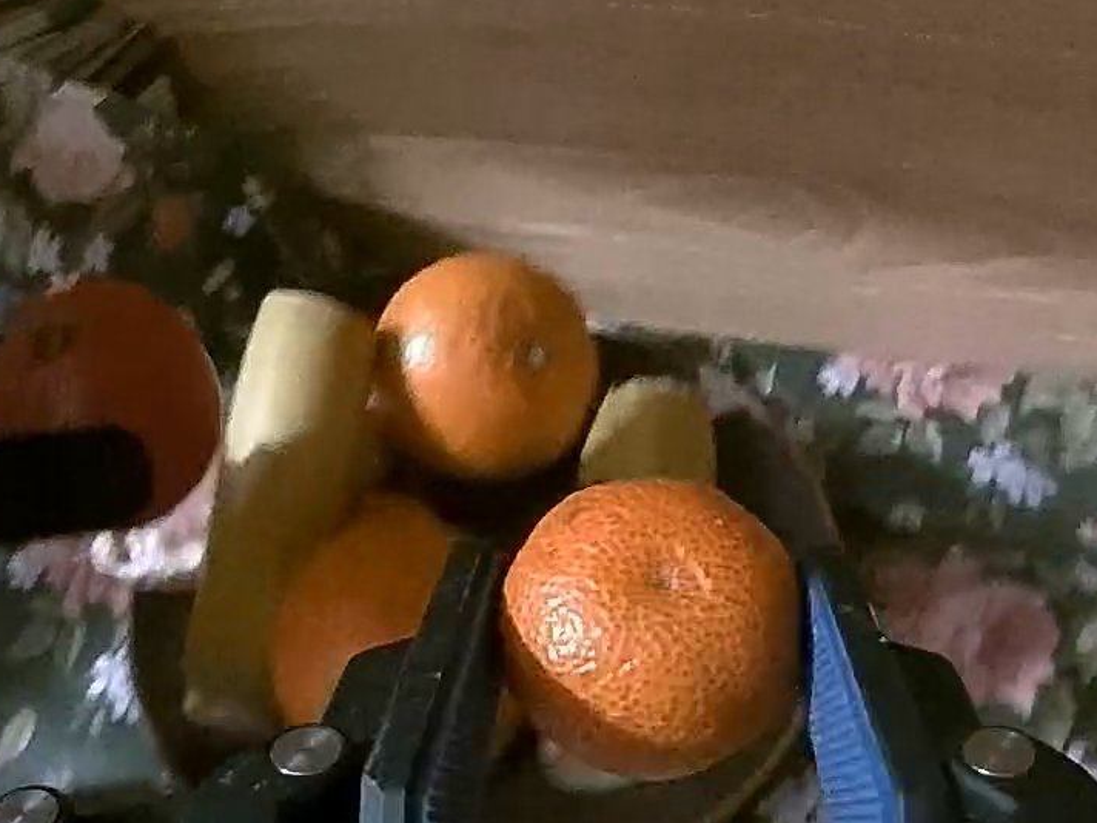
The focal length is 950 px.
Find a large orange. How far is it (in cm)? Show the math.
Location: (647, 597)
Edge pixels: (504, 628), (798, 628)
Size in pixels = 798 - 504 = 294 px
Physical size ~ 3.3 cm
Depth = focal length * physical size / size in pixels = 950 * 3.3 / 294 = 10.7 cm
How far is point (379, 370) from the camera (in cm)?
24.9
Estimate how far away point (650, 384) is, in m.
0.264
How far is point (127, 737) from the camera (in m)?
0.216
